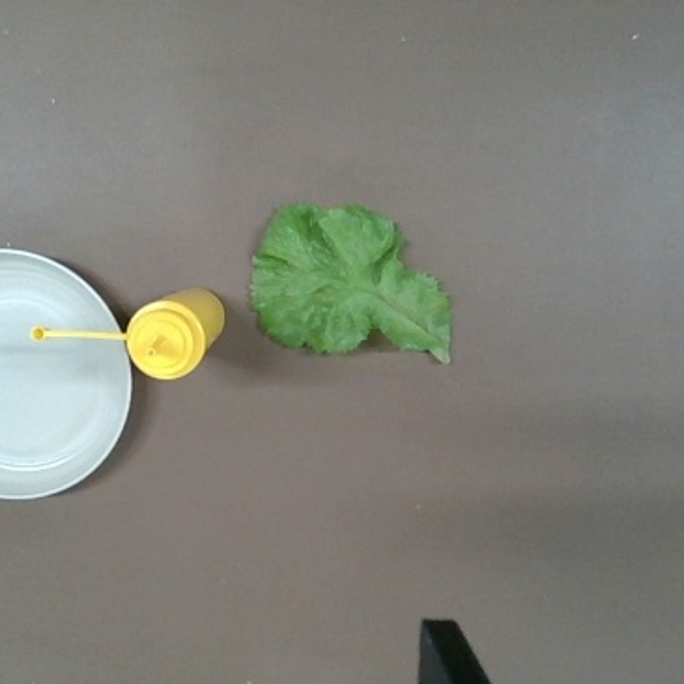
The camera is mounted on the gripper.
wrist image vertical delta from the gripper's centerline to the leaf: Up: 3.2 in
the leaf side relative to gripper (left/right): Right
